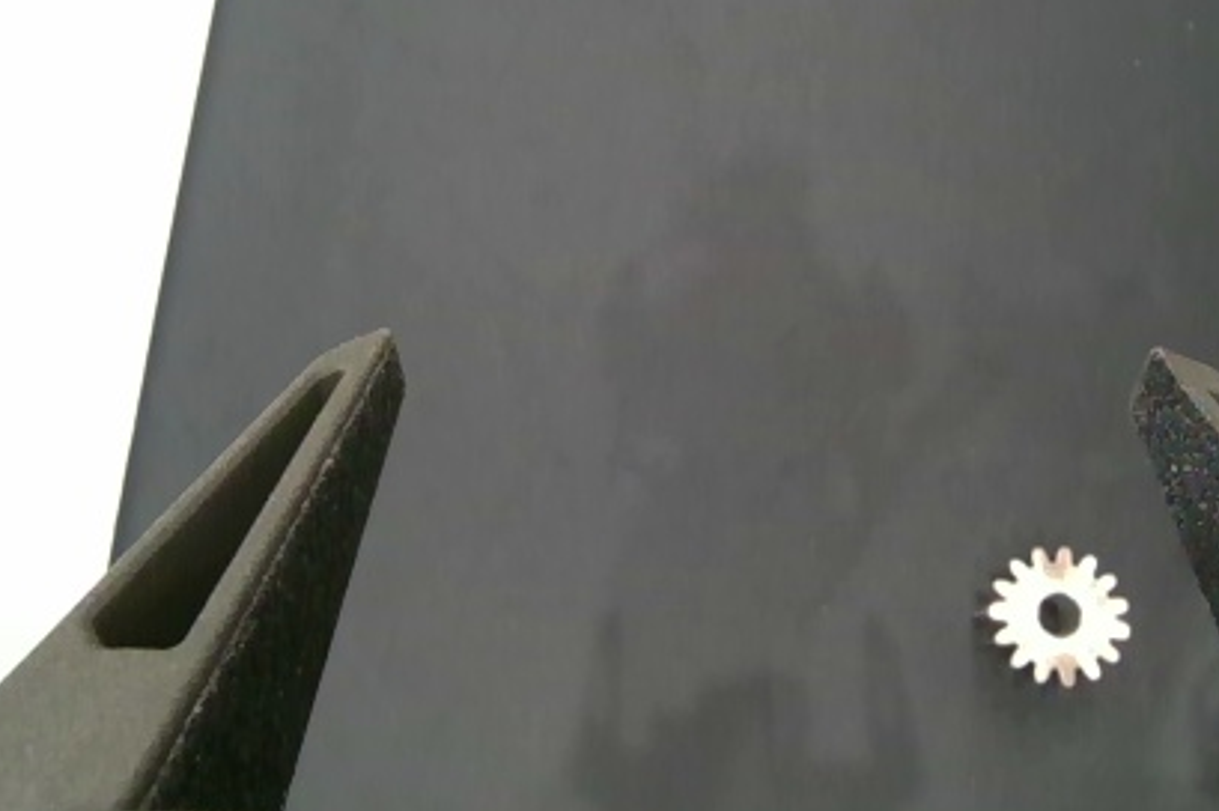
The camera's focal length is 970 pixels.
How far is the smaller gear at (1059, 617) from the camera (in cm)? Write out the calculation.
Actual size ~ 5.1 cm
Edges: (1011, 569), (1106, 664)
Size in pixels = sqrt((1106 - 1011)**2 + (664 - 569)**2) = 134 px
Depth = focal length * actual size / size in pixels = 970 * 5.1 / 134 = 36.9 cm
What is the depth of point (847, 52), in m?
0.463
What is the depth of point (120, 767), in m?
0.066
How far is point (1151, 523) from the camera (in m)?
0.395
